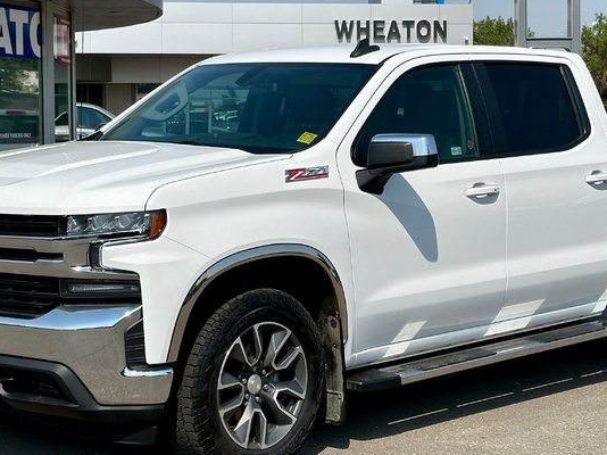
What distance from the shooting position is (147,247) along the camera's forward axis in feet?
15.9

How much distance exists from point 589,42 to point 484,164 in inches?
2254

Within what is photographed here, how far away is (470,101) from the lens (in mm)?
6388

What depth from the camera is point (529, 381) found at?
286 inches

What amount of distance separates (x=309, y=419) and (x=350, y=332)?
0.44 m

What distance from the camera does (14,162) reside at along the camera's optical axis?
5657 millimetres

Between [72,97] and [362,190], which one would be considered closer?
[362,190]

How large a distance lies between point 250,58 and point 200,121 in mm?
690

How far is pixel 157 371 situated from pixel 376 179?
144 cm

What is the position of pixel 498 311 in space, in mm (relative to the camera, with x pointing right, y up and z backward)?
(1027, -439, -6336)

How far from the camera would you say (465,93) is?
640cm

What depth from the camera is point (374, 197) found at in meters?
5.69

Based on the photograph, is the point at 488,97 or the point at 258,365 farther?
the point at 488,97

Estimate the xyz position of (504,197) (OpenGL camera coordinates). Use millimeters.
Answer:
(1051, 158, -6281)

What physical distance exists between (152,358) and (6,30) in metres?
10.8

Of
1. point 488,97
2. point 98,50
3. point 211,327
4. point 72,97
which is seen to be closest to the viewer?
point 211,327

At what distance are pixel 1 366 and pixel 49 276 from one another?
0.42 meters

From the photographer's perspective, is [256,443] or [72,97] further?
[72,97]

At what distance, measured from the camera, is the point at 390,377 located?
18.5 ft

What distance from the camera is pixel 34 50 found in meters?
15.4

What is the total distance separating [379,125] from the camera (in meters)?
5.92

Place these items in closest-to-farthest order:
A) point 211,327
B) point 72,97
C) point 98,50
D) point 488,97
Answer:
point 211,327
point 488,97
point 72,97
point 98,50

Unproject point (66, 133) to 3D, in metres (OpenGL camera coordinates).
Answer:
(-3.41, 1.35, -17.29)
